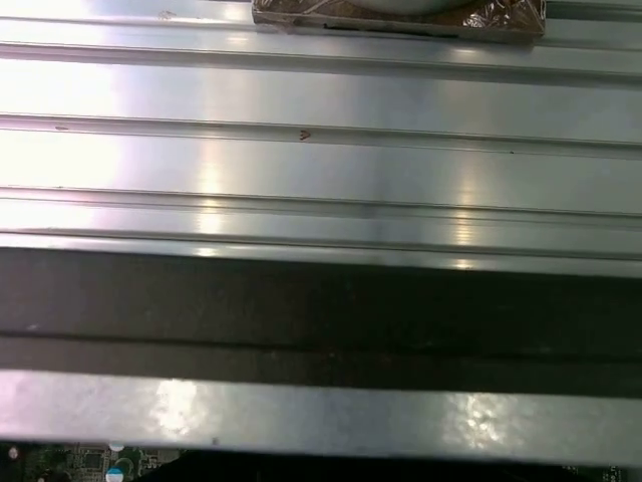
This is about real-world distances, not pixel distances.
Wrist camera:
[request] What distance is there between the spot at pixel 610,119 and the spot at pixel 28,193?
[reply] 0.322 meters.
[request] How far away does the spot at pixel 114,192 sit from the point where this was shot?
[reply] 0.218 meters.
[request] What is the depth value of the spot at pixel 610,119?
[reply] 0.216 meters.
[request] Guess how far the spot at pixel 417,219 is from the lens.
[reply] 0.220 meters.
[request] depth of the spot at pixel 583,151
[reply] 0.217 meters.
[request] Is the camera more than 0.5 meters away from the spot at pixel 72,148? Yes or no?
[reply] No.
